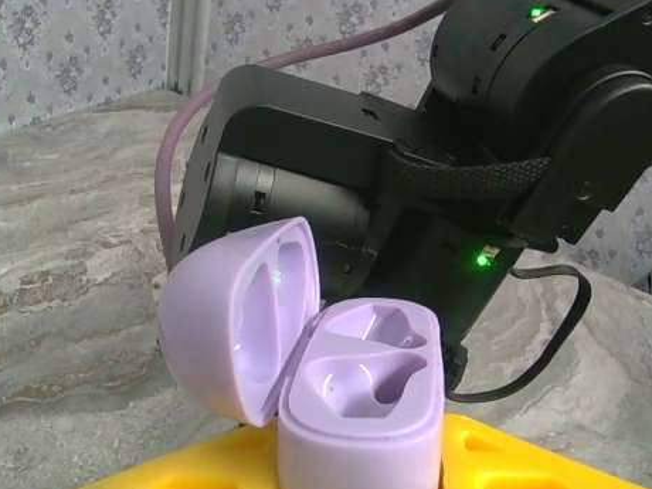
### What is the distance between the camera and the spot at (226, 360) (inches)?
~2.5 inches

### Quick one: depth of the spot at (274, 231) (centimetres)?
~8.2 centimetres

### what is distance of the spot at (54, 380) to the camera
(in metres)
~0.371 metres

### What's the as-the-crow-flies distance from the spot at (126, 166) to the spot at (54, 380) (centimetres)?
~30.1 centimetres

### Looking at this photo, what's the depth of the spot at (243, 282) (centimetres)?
~6.8 centimetres

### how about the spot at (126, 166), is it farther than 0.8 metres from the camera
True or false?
false

